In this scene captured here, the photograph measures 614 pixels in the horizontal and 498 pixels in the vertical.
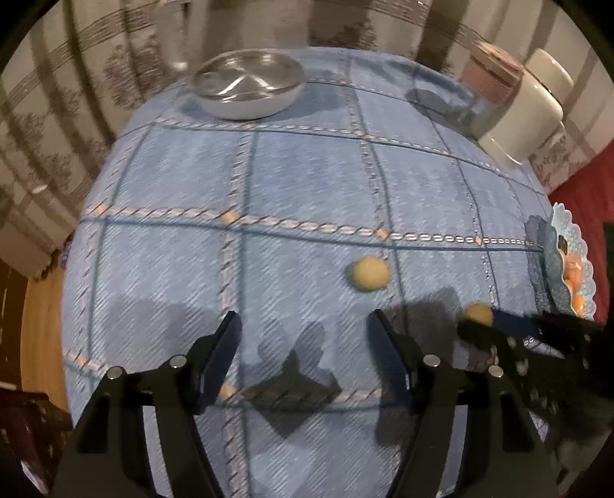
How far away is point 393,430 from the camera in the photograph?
0.434ft

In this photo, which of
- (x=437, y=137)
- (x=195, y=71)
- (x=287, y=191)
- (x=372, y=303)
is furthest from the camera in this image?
(x=437, y=137)

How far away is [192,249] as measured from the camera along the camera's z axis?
0.532 feet

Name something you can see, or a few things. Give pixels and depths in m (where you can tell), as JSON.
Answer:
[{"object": "metal dish", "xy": [248, 84], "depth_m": 0.225}, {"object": "pink lidded jar", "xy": [489, 82]}, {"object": "white jug", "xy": [533, 104]}]

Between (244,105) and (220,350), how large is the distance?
0.240 metres

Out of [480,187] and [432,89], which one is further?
[432,89]

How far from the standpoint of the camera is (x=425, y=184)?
0.223m

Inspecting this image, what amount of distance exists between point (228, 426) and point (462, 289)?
22.7 centimetres

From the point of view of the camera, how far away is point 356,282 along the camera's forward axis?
167 millimetres

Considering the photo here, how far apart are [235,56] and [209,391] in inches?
13.81

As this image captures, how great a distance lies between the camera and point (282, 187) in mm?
198

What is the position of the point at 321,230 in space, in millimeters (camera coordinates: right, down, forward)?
(13, -17, 188)

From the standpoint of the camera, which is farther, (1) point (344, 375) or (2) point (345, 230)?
(2) point (345, 230)

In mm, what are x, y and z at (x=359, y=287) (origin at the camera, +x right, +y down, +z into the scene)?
(41, 27, 175)

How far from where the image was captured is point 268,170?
0.204 m

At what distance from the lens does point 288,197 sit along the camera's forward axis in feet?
0.640

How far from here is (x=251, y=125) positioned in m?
0.235

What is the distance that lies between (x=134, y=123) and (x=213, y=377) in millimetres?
317
